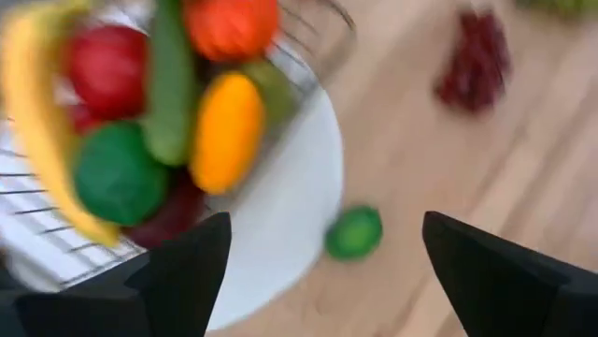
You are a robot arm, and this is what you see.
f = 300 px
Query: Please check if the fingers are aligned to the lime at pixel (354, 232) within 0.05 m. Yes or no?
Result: No
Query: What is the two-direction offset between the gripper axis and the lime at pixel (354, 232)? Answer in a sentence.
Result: To center the lime at pixel (354, 232) on the tool axis, the gripper moves 4.1 cm to the right and 10.2 cm down.
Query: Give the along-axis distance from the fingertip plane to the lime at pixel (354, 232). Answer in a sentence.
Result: In the gripper's forward direction, the gap from the tips to the lime at pixel (354, 232) measures 16.2 cm.
